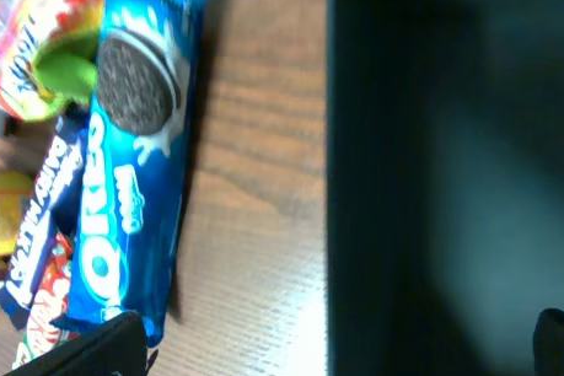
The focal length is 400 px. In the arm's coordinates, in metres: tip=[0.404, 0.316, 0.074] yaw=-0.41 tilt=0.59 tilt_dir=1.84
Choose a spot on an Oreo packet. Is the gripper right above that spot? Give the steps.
Oreo packet: pixel (150, 31)
Going straight down, the gripper lands at: (409, 282)
Gap right in the image: about -0.109 m
Gap up in the image: about 0.111 m
Image right, in the arm's axes = (cos(yaw), sin(yaw)) = (cos(-0.41), sin(-0.41)) = (0.917, -0.399)
Image up, in the arm's axes = (-sin(yaw), cos(yaw)) = (0.399, 0.917)
Move = gap right * image right + gap up * image up = -0.109 * (0.917, -0.399) + 0.111 * (0.399, 0.917) = (-0.056, 0.145) m
Target = tip + move = (0.404, 0.316) + (-0.056, 0.145) = (0.348, 0.461) m
Length of the move = sqrt((-0.056)^2 + 0.145^2) = 0.155 m
Lined up (within 0.02 m)? 0.155 >= 0.02, so no
